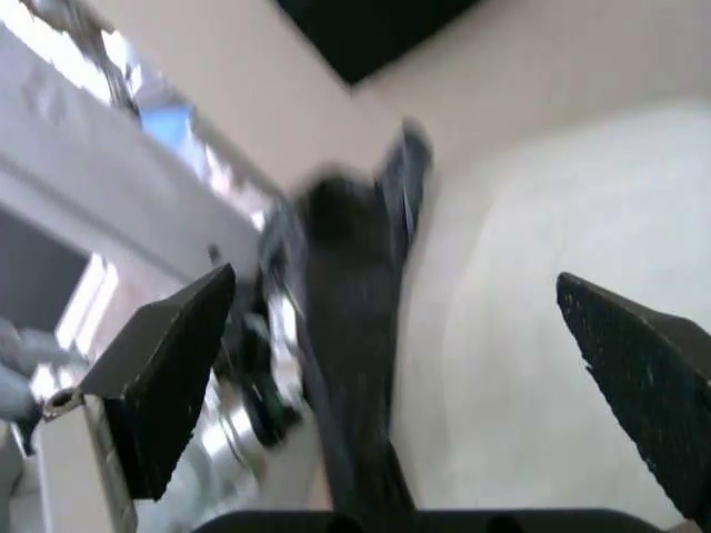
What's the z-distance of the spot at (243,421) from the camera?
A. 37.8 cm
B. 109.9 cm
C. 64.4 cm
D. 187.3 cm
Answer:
A
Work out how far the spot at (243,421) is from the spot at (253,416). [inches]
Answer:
0.4 in
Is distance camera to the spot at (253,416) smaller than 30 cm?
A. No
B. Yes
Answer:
A
